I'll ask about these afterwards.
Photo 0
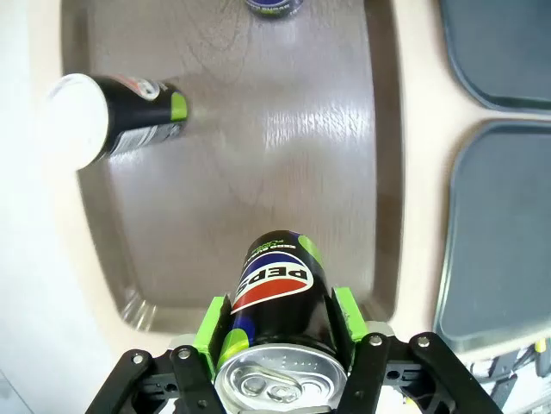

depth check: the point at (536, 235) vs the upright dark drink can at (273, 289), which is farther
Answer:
point at (536, 235)
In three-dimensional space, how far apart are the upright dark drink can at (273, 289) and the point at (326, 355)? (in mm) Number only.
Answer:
39
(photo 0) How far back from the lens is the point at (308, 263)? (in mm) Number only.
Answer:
154
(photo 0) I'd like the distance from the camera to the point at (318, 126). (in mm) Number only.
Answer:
241
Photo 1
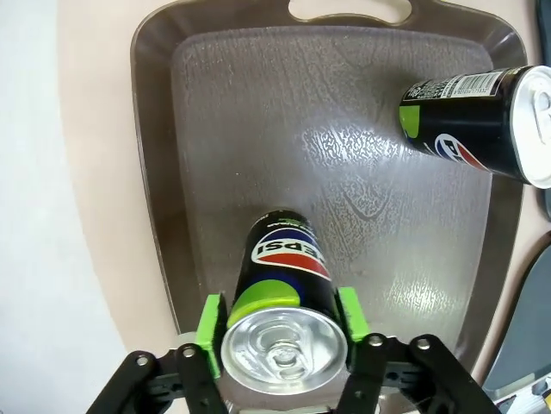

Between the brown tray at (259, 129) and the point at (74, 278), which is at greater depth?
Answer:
point at (74, 278)
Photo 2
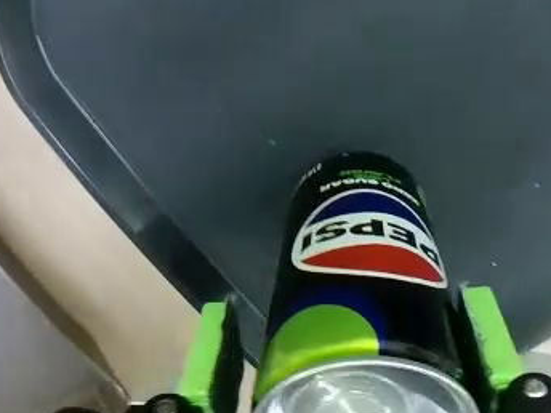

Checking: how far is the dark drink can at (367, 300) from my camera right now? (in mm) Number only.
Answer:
121
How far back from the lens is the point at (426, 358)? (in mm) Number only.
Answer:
107
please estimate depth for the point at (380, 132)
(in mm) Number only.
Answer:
213
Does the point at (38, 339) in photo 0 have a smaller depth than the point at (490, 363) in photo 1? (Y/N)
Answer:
N
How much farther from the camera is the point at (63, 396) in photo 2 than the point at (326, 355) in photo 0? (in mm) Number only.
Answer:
194
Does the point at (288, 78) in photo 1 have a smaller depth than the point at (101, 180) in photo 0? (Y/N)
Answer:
Y
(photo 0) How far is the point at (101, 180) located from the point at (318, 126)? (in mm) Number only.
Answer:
208
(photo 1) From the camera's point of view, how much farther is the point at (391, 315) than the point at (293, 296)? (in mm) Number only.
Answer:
148
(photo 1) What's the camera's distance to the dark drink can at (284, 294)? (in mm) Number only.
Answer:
115
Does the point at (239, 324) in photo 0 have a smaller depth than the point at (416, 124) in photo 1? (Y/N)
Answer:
Y
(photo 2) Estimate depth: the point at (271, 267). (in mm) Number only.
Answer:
242
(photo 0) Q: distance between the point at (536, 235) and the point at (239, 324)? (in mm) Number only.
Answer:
338
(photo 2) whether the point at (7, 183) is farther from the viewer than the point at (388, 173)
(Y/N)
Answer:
Y
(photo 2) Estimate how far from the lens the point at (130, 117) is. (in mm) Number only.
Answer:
216
